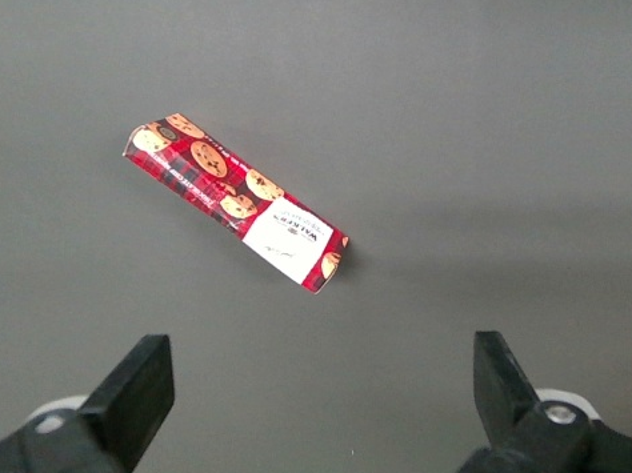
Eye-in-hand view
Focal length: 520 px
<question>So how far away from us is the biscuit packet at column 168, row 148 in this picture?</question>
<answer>19.0in from the camera.</answer>
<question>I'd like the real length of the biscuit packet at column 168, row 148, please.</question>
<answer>9.1in, roughly.</answer>
